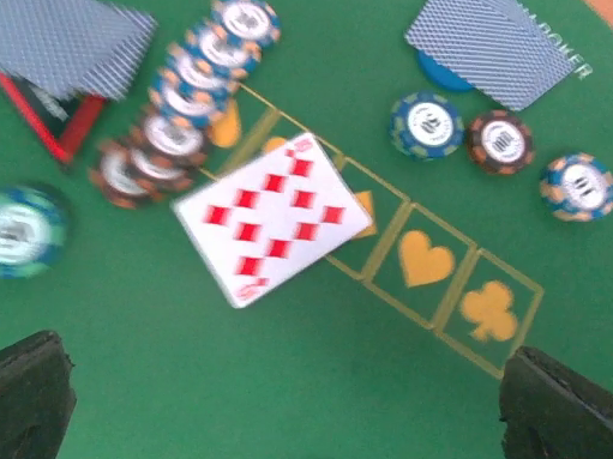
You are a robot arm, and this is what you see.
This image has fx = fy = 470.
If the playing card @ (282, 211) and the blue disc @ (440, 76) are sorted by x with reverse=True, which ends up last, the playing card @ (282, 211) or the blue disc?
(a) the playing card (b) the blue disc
a
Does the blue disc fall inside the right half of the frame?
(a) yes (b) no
a
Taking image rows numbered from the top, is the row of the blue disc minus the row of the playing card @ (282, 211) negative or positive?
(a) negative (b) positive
a
